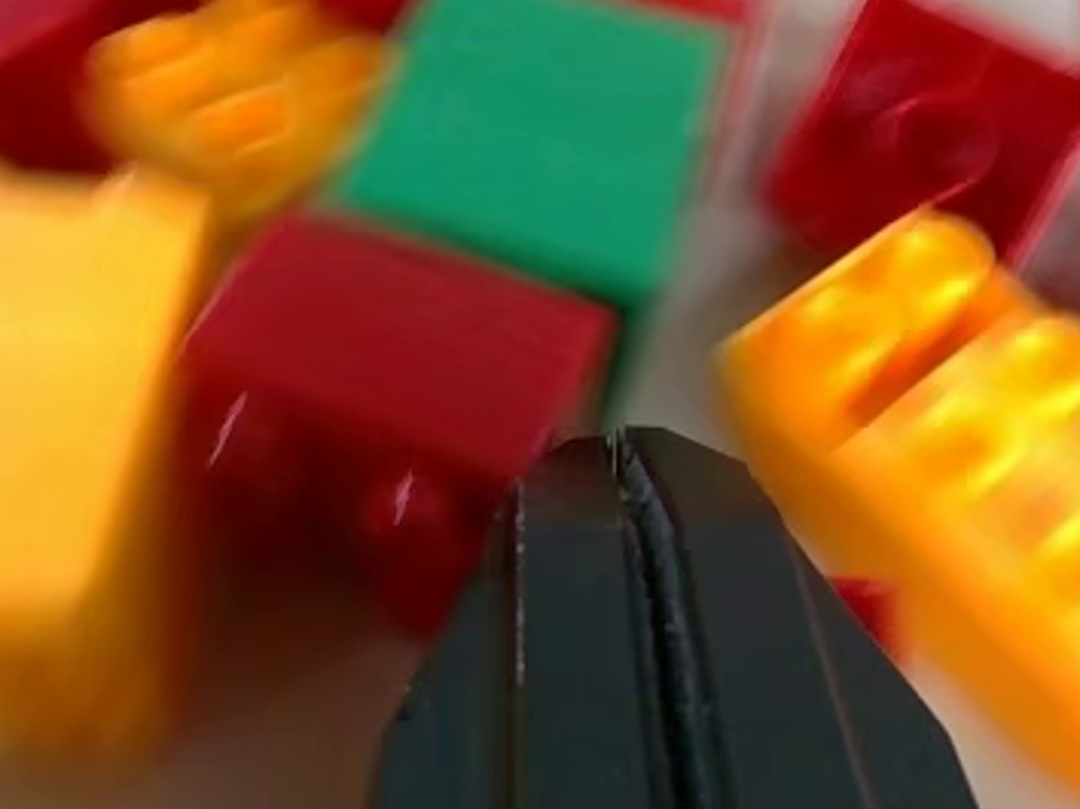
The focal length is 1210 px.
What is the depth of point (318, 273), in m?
0.101
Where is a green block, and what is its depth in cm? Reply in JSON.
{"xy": [547, 105], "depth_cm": 11.8}
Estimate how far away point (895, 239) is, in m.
0.127
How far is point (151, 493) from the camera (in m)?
0.094
